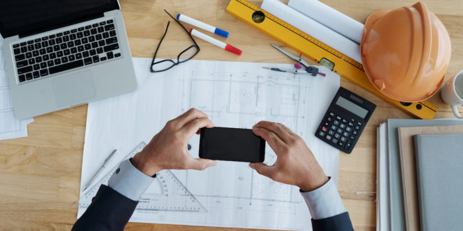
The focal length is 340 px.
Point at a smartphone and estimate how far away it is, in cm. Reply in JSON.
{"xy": [231, 144], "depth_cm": 72.6}
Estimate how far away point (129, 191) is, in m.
0.709
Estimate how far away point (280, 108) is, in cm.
86.8
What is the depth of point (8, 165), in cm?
88.6
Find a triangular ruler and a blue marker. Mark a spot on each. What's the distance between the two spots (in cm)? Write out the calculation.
Triangular ruler: pixel (155, 193), depth ≈ 86.1 cm
Blue marker: pixel (202, 25), depth ≈ 88.8 cm
Offset across the image ≈ 45.0 cm
Depth offset = 88.8 − 86.1 = 2.7 cm
Total distance = √(offset across the image² + depth offset²) = √(45.0² + 2.7²) = 45.1 cm
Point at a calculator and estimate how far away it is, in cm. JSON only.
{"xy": [344, 120], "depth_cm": 84.4}
